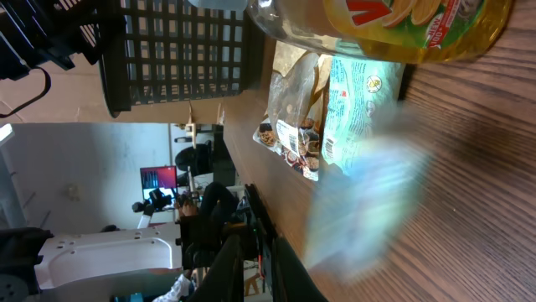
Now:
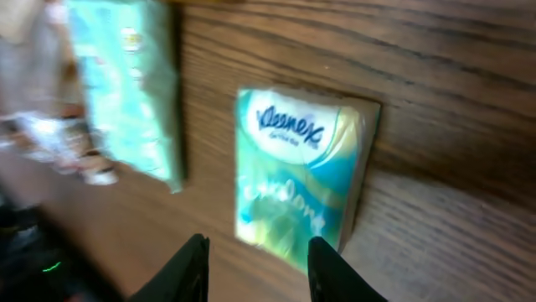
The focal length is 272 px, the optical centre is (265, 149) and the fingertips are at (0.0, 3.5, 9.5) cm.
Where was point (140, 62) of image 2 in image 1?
[375, 98]
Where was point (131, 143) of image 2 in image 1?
[347, 152]
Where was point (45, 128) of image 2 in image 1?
[289, 132]
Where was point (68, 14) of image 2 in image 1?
[333, 63]
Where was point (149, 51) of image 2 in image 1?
[384, 91]
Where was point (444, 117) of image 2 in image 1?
out of view
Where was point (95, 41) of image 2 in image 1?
[346, 81]
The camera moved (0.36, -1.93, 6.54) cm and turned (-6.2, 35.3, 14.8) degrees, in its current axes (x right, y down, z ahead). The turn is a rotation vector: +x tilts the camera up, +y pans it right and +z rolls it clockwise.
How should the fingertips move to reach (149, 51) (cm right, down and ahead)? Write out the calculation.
In image 1: (384, 91)
Lens distortion: small
Without the rotation = (384, 91) rotated by (6.2, -35.3, -14.8) degrees = (189, 56)
Parallax in x = 189 - 149 = 40 px
Pixels from centre = 189 - 265 = -76 px
Depth = (focal length * move right - pixels from centre * move ahead) / parallax = (272 * 0.36 - (-76) * 6.54) / 40 = (97.92 - (-497.04)) / 40 = 594.96 / 40 = 14.9 cm
Right of the camera = (x - centre x) * depth / focal length = (149 - 265) * 14.9 / 272 = -6.4 cm
Down from the camera = (y - centre y) * depth / focal length = (51 - 149) * 14.9 / 272 = -5.4 cm
From the fingertips = (right, down, depth) - fingertips = (-6.4, -5.4, 14.9) - (0.0, 3.5, 9.5) = (-6.4, -8.9, 5.4) cm
Would the fingertips close on that exact spot? no
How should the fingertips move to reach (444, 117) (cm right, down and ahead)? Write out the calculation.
In image 1: out of view, so can't triangulate
Estimated depth: about 9.3 cm
Right of the camera = (x - centre x) * depth / focal length = (444 - 265) * 9.3 / 272 = 6.1 cm
Down from the camera = (y - centre y) * depth / focal length = (117 - 149) * 9.3 / 272 = -1.1 cm
From the fingertips = (right, down, depth) - fingertips = (6.1, -1.1, 9.3) - (0.0, 3.5, 9.5) = (6.1, -4.6, -0.2) cm
Would the fingertips close on that exact spot? no
